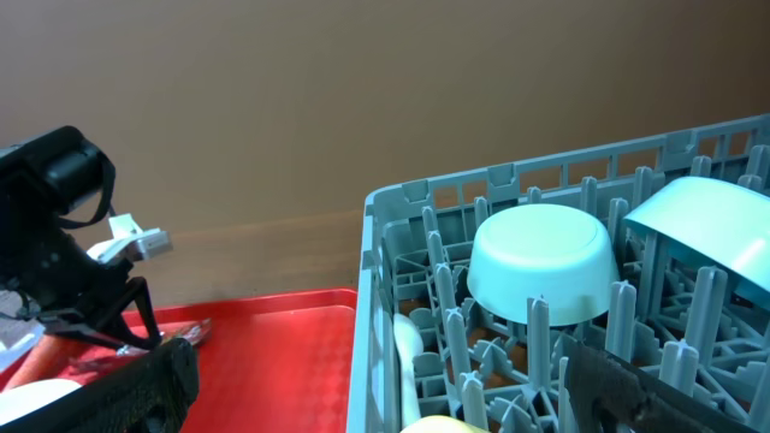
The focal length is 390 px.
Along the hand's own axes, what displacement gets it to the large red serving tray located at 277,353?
Left 10.2 cm, then down 20.6 cm, then forward 21.4 cm
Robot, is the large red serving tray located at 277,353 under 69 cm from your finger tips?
Yes
